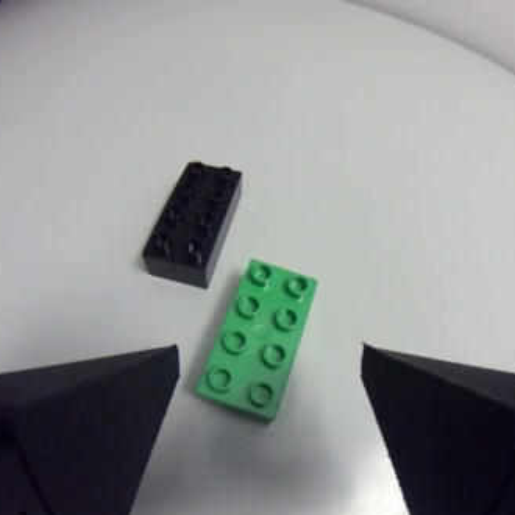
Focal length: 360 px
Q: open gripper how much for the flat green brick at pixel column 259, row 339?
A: About 3.1 centimetres.
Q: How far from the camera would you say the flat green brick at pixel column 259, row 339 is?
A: The flat green brick at pixel column 259, row 339 sits about 13.7 centimetres away.
